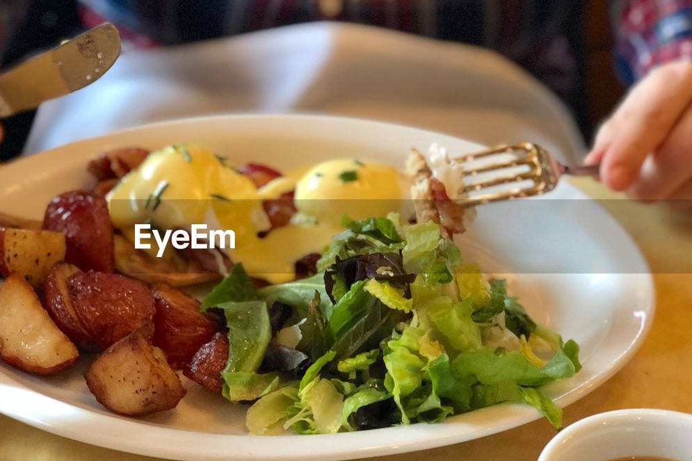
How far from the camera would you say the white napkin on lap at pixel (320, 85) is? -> I'd say 880 millimeters.
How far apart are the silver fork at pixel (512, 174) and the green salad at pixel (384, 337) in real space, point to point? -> 157 millimeters
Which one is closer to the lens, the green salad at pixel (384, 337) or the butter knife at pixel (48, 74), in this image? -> the green salad
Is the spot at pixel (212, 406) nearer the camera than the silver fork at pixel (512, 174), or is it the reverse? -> I'd say the spot at pixel (212, 406).
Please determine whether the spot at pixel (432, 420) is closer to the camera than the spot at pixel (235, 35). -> Yes.
